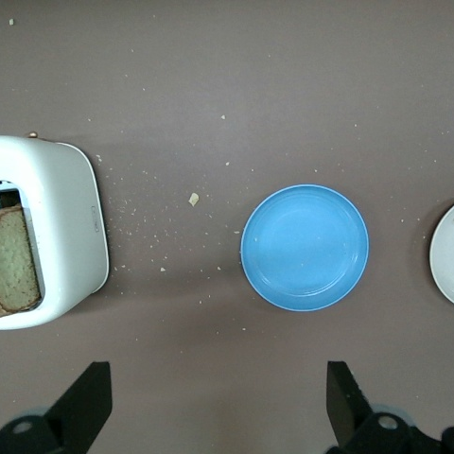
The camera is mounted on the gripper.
Question: Which half of the photo could be discarded by mistake without losing the white toaster near (65, 218), right or left?
Answer: Right.

Question: Would rotating the camera to the left push the blue plate near (305, 246) further from the centre of view?
Answer: Yes.

